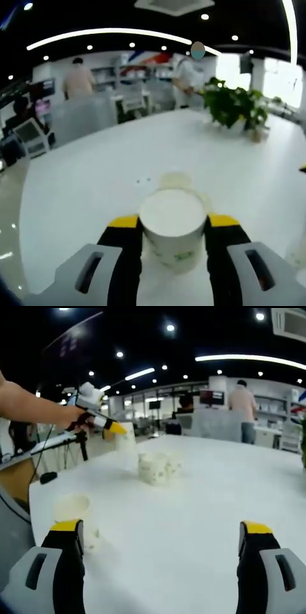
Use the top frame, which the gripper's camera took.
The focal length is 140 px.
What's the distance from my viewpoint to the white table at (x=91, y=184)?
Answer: approx. 41.1 cm
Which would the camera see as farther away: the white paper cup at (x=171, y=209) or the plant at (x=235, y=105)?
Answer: the plant
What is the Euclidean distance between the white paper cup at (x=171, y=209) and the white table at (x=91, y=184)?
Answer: approx. 39.0 cm
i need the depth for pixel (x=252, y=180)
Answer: approx. 35.4 cm
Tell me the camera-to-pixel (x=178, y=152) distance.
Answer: approx. 54.4 cm
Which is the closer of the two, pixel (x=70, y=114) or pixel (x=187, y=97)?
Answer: pixel (x=70, y=114)
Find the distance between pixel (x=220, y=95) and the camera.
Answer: approx. 55.8 cm
